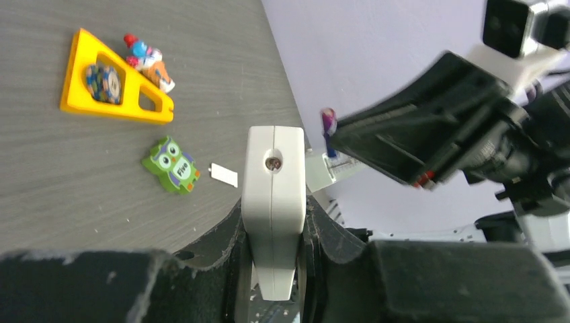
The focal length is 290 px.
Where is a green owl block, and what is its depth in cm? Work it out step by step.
Pixel: (169, 163)
Endpoints: (154, 147), (193, 188)
Apparent size = √((193 - 154)² + (188 - 147)²) = 57 px
Actual size ≈ 7.0 cm
Depth = focal length × actual size / apparent size = 290 × 7.0 / 57 = 35.6 cm
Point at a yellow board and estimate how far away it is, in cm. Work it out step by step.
Pixel: (89, 50)
Endpoints: (67, 69), (156, 86)
Apparent size = √((156 - 67)² + (86 - 69)²) = 91 px
Actual size ≈ 9.9 cm
Depth = focal length × actual size / apparent size = 290 × 9.9 / 91 = 31.5 cm
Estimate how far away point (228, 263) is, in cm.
6.8
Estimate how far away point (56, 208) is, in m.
0.260
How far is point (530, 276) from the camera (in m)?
0.033
